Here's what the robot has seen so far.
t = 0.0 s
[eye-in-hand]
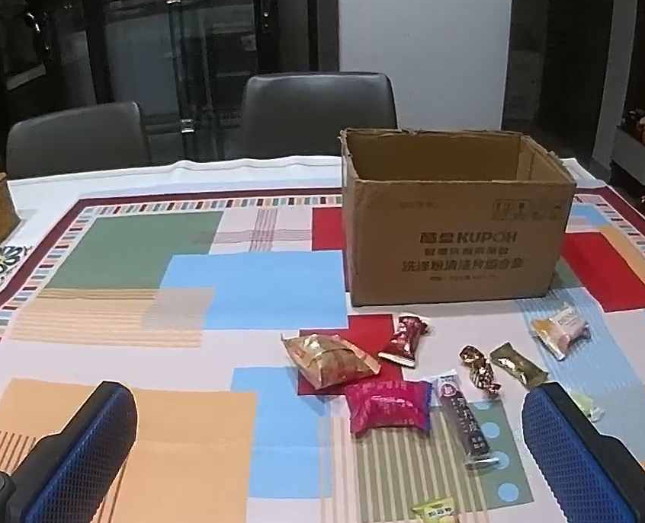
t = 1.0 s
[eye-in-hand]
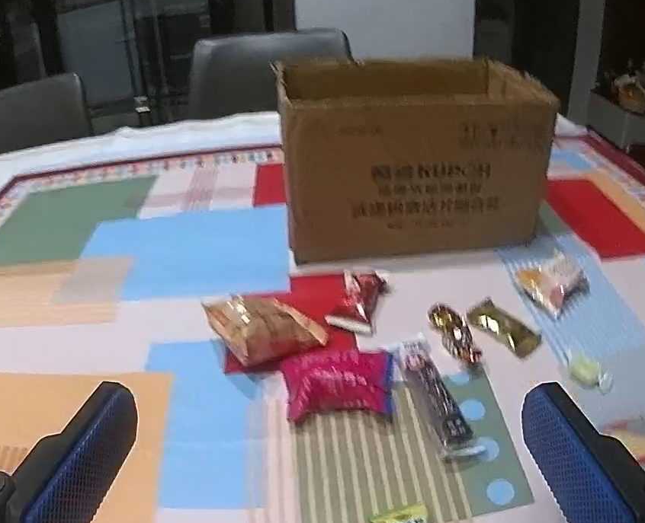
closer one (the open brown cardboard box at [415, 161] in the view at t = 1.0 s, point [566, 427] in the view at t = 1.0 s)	point [566, 427] in the view at t = 1.0 s
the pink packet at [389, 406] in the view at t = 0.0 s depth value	0.36 m
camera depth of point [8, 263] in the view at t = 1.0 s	0.44 m
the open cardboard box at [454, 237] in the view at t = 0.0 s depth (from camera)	0.45 m
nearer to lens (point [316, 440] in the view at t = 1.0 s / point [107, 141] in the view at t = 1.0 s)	point [316, 440] in the view at t = 1.0 s
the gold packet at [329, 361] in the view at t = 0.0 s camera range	0.39 m
